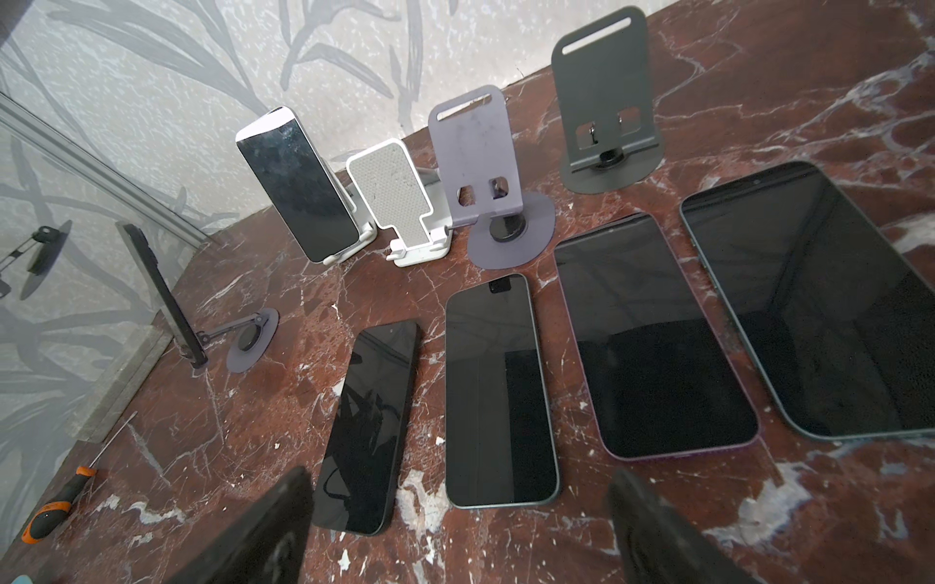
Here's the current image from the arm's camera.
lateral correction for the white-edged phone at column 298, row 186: 16.6 cm left
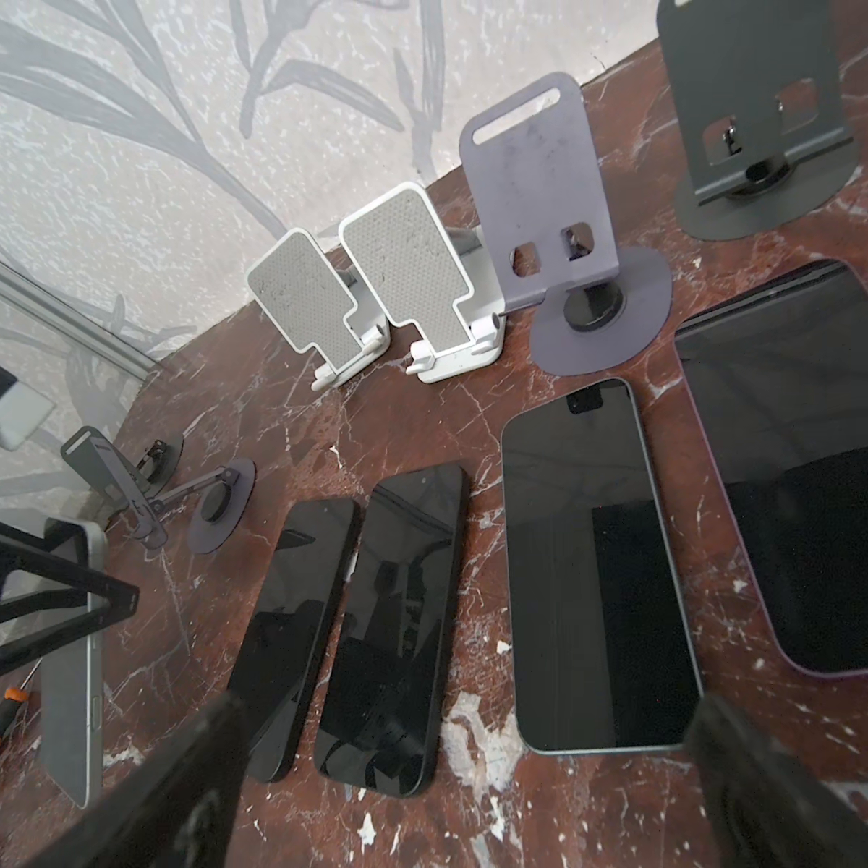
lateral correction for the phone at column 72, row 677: 22.4 cm left
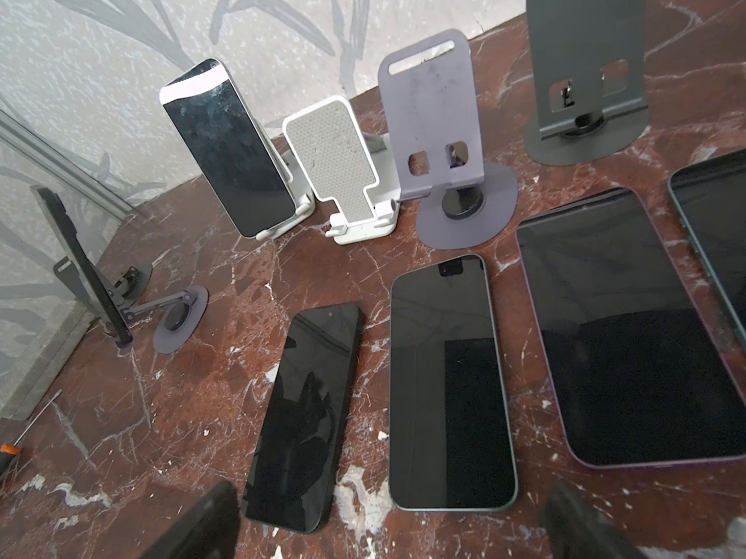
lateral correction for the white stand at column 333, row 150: 3.9 cm left
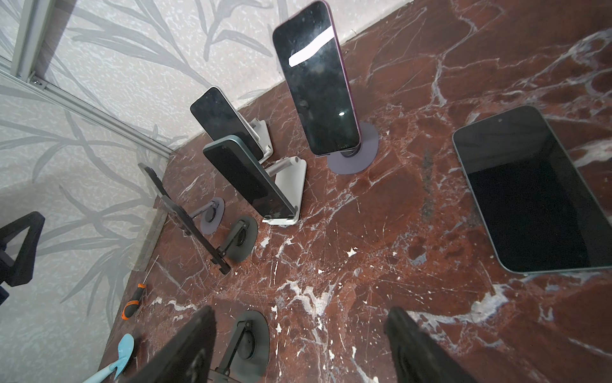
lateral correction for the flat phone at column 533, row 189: 21.5 cm right
